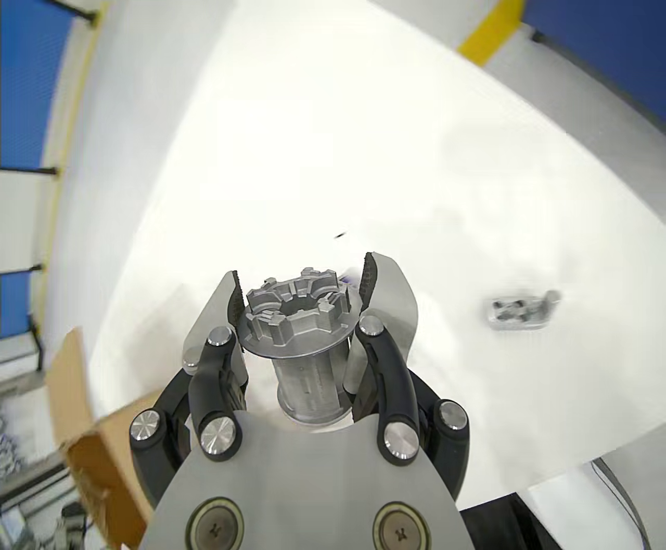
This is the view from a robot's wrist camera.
Operator: i need the depth for the spot at (558, 238)
Report lengths in cm. Reply in plain English.
Robot: The depth of the spot at (558, 238) is 17.9cm.
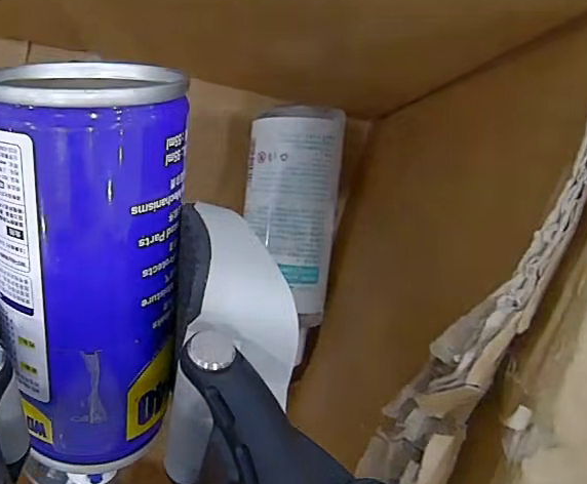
Operator: i need the depth for the blue cylindrical metal spray can at (85, 166)
Report lengths in cm. Reply in plain English.
Robot: The depth of the blue cylindrical metal spray can at (85, 166) is 7.9cm.
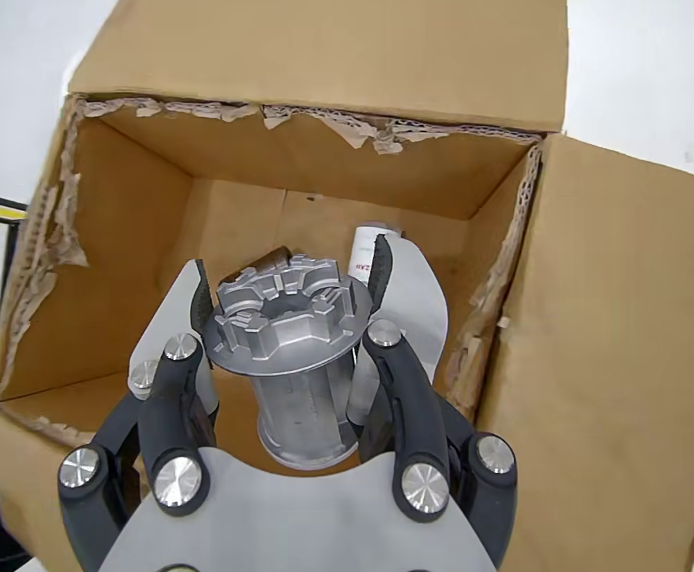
Operator: i need the depth for the spot at (60, 238)
Report lengths in cm. Reply in plain English.
Robot: The depth of the spot at (60, 238) is 21.6cm.
